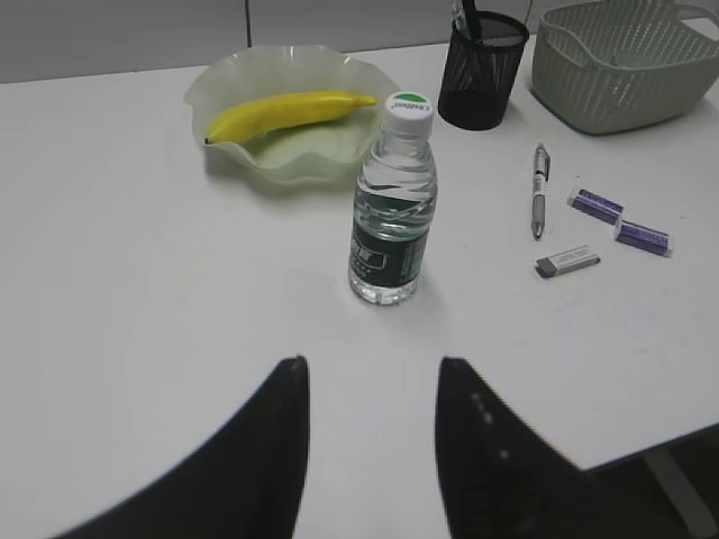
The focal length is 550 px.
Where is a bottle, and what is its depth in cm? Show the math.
Position in the image: (396, 193)
Edges: (355, 191), (435, 205)
Size in the image = sqrt((435 - 355)^2 + (205 - 191)^2) = 81 px
Physical size: about 5.5 cm
Distance from the camera = focal length * physical size / size in the image = 550 * 5.5 / 81 = 37.3 cm
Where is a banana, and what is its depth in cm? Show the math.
Position in the image: (240, 122)
Edges: (284, 94), (292, 126)
Size in the image = sqrt((292 - 284)^2 + (126 - 94)^2) = 33 px
Physical size: about 3.2 cm
Distance from the camera = focal length * physical size / size in the image = 550 * 3.2 / 33 = 53.3 cm
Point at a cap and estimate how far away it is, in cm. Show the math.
Position in the image: (408, 109)
Edges: (386, 109), (432, 116)
Size in the image = sqrt((432 - 386)^2 + (116 - 109)^2) = 47 px
Physical size: about 2.9 cm
Distance from the camera = focal length * physical size / size in the image = 550 * 2.9 / 47 = 33.9 cm
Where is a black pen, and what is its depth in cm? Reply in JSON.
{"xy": [540, 179], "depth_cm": 56.5}
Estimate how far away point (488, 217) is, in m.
0.524
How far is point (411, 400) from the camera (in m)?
0.389
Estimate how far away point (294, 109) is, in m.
0.565
